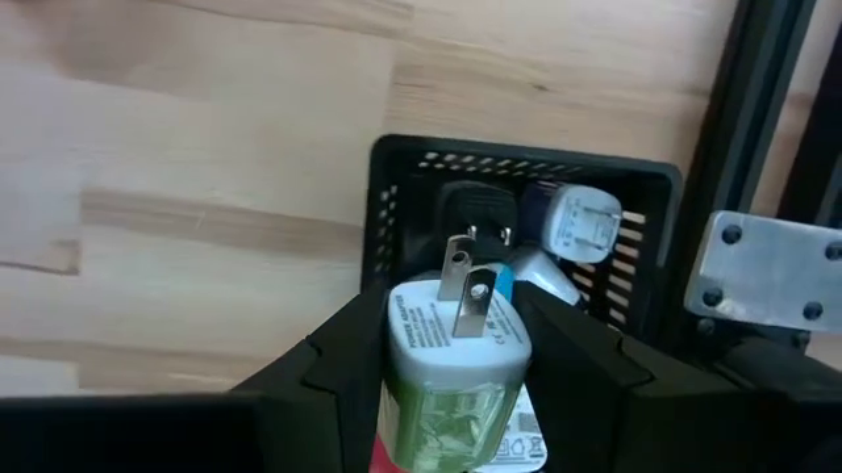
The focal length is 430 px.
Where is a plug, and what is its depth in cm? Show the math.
Position in the image: (475, 204)
Opposite edges: (435, 215), (515, 227)
Span in the image = sqrt((515 - 435)**2 + (227 - 215)**2) = 81 px
Real span ~ 3.2 cm
Depth = focal length * real span / span in the image = 430 * 3.2 / 81 = 17.0 cm
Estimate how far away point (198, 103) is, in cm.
18.7
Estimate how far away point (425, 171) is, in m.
0.167
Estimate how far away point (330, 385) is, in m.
0.060
